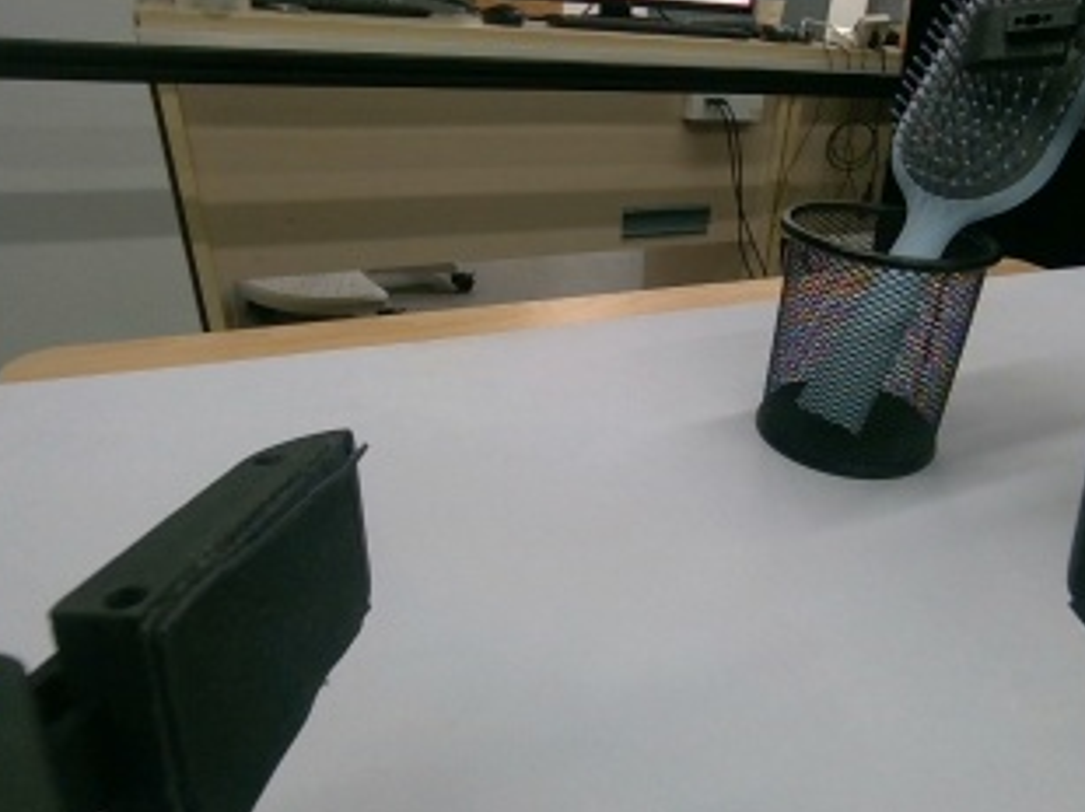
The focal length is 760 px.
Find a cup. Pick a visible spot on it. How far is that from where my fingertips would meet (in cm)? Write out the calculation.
Where the fingertips would meet: at (699, 463), depth: about 11.4 cm
Cup: at (873, 306), depth: about 29.1 cm
Forward = object depth - fingertip depth = 29.1 - 11.4 = 17.7 cm
Right of the fingertips: about 8.2 cm
Down from the fingertips: about -4.8 cm
Straight-line distance = sqrt(forward^2 + right^2 + down^2) = sqrt(17.7^2 + 8.2^2 + (-4.8)^2) = 20.1 cm
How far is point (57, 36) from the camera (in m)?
1.033
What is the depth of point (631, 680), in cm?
22.2
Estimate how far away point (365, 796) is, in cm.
18.5
